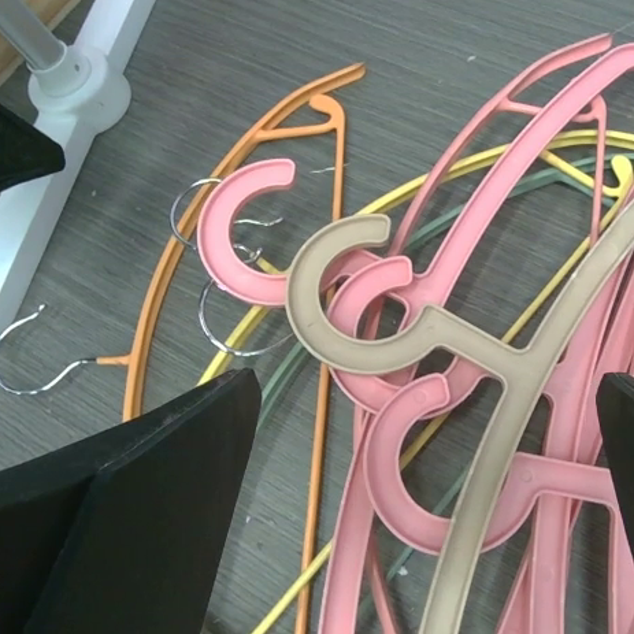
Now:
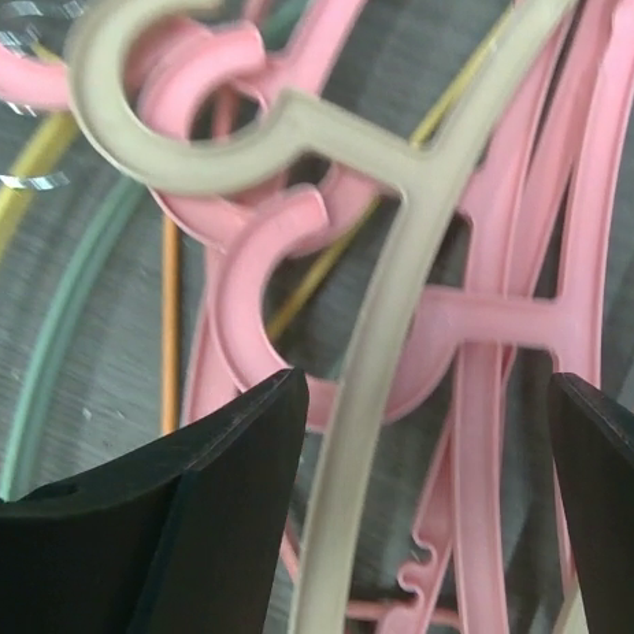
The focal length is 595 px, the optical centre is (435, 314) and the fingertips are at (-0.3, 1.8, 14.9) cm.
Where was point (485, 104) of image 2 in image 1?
[568, 314]
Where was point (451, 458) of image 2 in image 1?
[528, 583]
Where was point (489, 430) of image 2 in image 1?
[559, 562]
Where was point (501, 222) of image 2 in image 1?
[575, 403]
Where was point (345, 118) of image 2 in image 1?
[466, 326]
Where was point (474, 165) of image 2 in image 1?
[558, 359]
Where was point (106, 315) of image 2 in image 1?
[269, 444]
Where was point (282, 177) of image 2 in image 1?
[416, 365]
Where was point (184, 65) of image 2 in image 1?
[358, 281]
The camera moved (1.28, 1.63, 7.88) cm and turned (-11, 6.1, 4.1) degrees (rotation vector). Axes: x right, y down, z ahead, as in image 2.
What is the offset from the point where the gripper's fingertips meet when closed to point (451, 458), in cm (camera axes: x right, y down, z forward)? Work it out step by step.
Match in image 1: (528, 583)
Lens distortion: small
With the camera's turn undone = (528, 583) rotated by (11, -6.1, -4.1) degrees = (474, 448)
Parallax in x = 474 - 451 = 23 px
Pixels from centre = 474 - 435 = 39 px
Depth = (focal length × move right - pixels from centre × move ahead) / parallax = (595 × 1.28 - 39 × 7.88) / 23 = (761.6 - 307.32) / 23 = 454.28 / 23 = 19.8 cm
Right of the camera = (x - centre x) × depth / focal length = (451 - 435) × 19.8 / 595 = 0.5 cm
Down from the camera = (y - centre y) × depth / focal length = (458 - 314) × 19.8 / 595 = 4.8 cm
From the fingertips = (right, down, depth) - fingertips = (0.5, 4.8, 19.8) - (-0.3, 1.8, 14.9) = (0.8, 3.0, 4.9) cm
Between the fingers? no
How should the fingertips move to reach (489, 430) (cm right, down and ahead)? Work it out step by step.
Match in image 1: (559, 562)
Lens distortion: small, but the shift is too small to rely on once the turn is undone
Estimated depth ≈ 20.2 cm
Right of the camera = (x - centre x) × depth / focal length = (489 - 435) × 20.2 / 595 = 1.8 cm
Down from the camera = (y - centre y) × depth / focal length = (430 - 314) × 20.2 / 595 = 3.9 cm
From the fingertips = (right, down, depth) - fingertips = (1.8, 3.9, 20.2) - (-0.3, 1.8, 14.9) = (2.1, 2.1, 5.3) cm
Between the fingers? no
